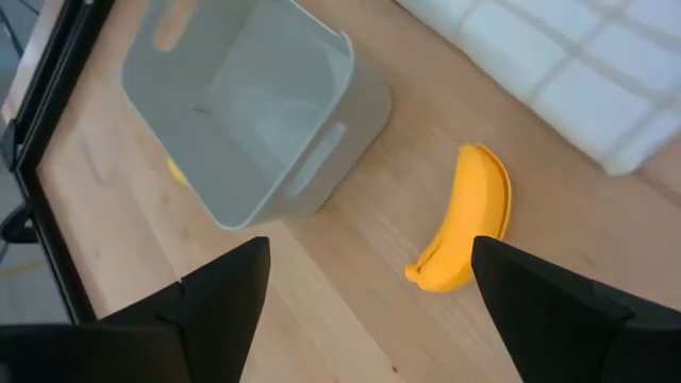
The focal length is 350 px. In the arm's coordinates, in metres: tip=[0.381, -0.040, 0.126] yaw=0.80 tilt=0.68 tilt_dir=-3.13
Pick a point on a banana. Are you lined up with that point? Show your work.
Banana: pixel (479, 211)
Going straight down, the gripper lands at: (454, 245)
Gap right in the image ≈ 0.015 m
Gap up in the image ≈ 0.020 m
Image right, in the arm's axes = (cos(yaw), sin(yaw)) = (cos(0.80), sin(0.80)) = (0.697, 0.717)
Image up, in the arm's axes = (-sin(yaw), cos(yaw)) = (-0.717, 0.697)
Move = gap right · image right + gap up · image up = 0.015 · (0.697, 0.717) + 0.020 · (-0.717, 0.697) = (-0.004, 0.025) m
Target = tip + move = (0.381, -0.040) + (-0.004, 0.025) = (0.377, -0.015) m
Length of the move = √((-0.004)² + 0.025²) = 0.025 m
Lined up (within 0.02 m)? 0.025 ≥ 0.02, so no
